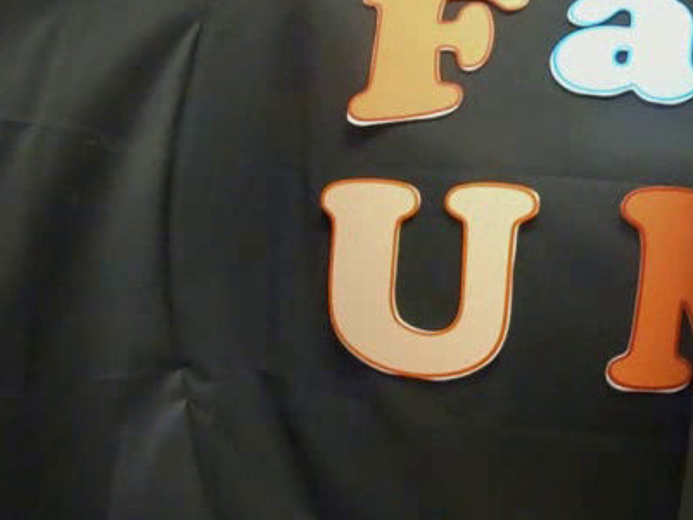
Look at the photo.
What distance is point x=502, y=434 from the camera at?
28.8 inches.

Looking at this photo, what's the depth of point x=279, y=299?
36.2 inches.

please estimate depth for point x=607, y=304
26.7 inches.

